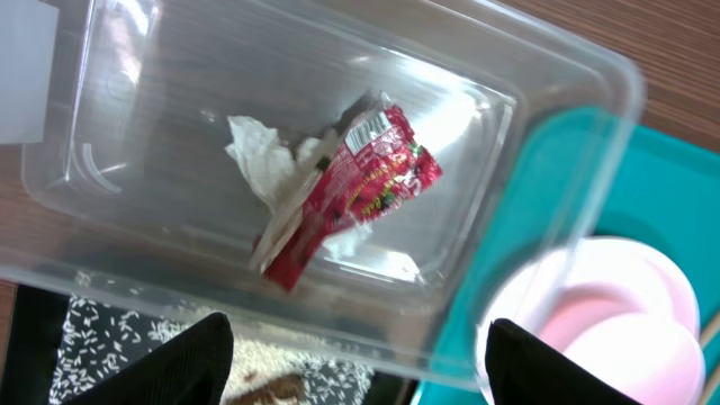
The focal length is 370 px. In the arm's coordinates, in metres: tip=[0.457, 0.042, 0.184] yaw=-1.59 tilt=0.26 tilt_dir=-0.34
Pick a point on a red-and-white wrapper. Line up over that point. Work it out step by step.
Red-and-white wrapper: pixel (354, 192)
Going straight down, the gripper lands at: (341, 214)
Error right in the picture: about 0.008 m
Error up in the picture: about 0.013 m
Picture right, in the arm's axes = (cos(yaw), sin(yaw)) = (cos(-1.59), sin(-1.59)) = (-0.019, -1.000)
Picture up, in the arm's axes = (-sin(yaw), cos(yaw)) = (1.000, -0.019)
Move = error right * picture right + error up * picture up = 0.008 * (-0.019, -1.000) + 0.013 * (1.000, -0.019) = (0.013, -0.008) m
Goal = tip + move = (0.457, 0.042) + (0.013, -0.008) = (0.470, 0.034) m
Distance to move = sqrt(0.013^2 + (-0.008)^2) = 0.015 m
Already lined up (within 0.02 m)? 0.015 < 0.02, so yes
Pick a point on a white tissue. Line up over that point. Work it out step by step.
White tissue: pixel (264, 163)
Going straight down, the gripper lands at: (341, 214)
Error right in the picture: about -0.053 m
Error up in the picture: about 0.027 m
Picture right, in the arm's axes = (cos(yaw), sin(yaw)) = (cos(-1.59), sin(-1.59)) = (-0.019, -1.000)
Picture up, in the arm's axes = (-sin(yaw), cos(yaw)) = (1.000, -0.019)
Move = error right * picture right + error up * picture up = -0.053 * (-0.019, -1.000) + 0.027 * (1.000, -0.019) = (0.028, 0.052) m
Goal = tip + move = (0.457, 0.042) + (0.028, 0.052) = (0.485, 0.094) m
Distance to move = sqrt(0.028^2 + 0.052^2) = 0.059 m
Already lined up (within 0.02 m)? 0.059 >= 0.02, so no
